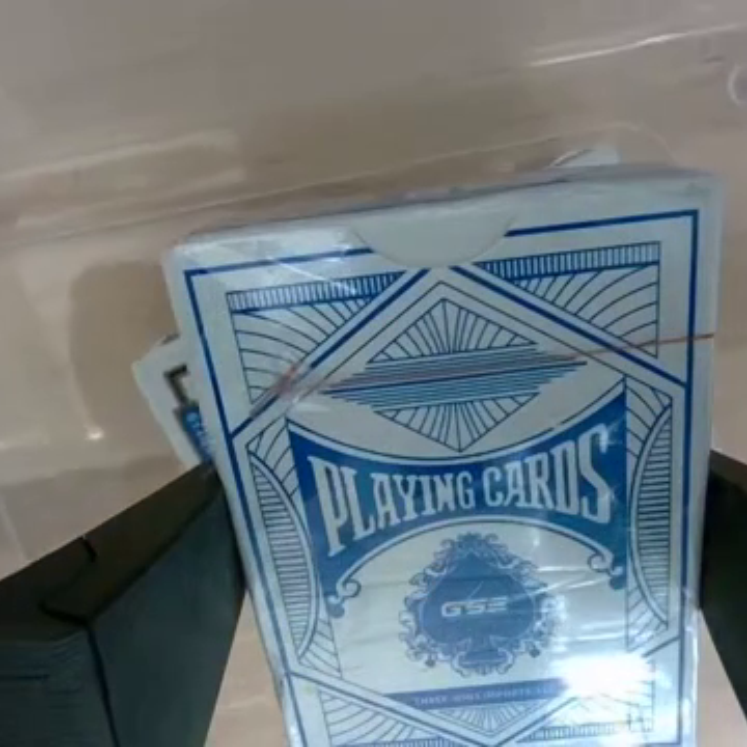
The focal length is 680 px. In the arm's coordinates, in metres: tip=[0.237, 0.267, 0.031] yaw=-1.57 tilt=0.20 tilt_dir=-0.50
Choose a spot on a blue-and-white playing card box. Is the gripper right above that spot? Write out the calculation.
Blue-and-white playing card box: at (453, 351)
Where the gripper would land: (476, 483)
Gap right in the image ≈ -0.007 m
Gap up in the image ≈ 0.025 m
Image right, in the arm's axes = (cos(yaw), sin(yaw)) = (cos(-1.57), sin(-1.57)) = (0.001, -1.000)
Image up, in the arm's axes = (-sin(yaw), cos(yaw)) = (1.000, 0.001)
Move = gap right × image right + gap up × image up = -0.007 × (0.001, -1.000) + 0.025 × (1.000, 0.001) = (0.025, 0.007) m
Goal = tip + move = (0.237, 0.267) + (0.025, 0.007) = (0.262, 0.274) m
Length of the move = √(0.025² + 0.007²) = 0.026 m
Lined up (within 0.02 m)? 0.026 ≥ 0.02, so no
